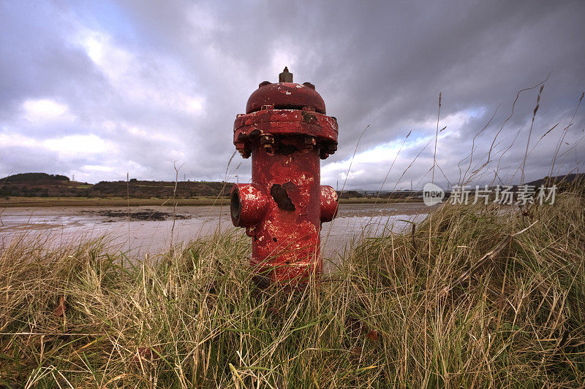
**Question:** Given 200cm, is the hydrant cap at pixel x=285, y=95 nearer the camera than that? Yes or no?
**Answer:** yes

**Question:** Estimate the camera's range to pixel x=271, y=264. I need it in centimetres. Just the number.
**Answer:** 105.4

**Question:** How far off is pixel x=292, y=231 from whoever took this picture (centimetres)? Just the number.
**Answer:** 107.8

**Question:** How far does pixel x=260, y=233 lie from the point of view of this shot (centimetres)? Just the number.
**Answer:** 109.5

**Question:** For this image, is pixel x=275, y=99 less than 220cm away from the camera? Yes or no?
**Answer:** yes

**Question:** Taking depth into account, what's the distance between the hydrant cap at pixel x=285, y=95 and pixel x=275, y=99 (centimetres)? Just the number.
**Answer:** 3.7

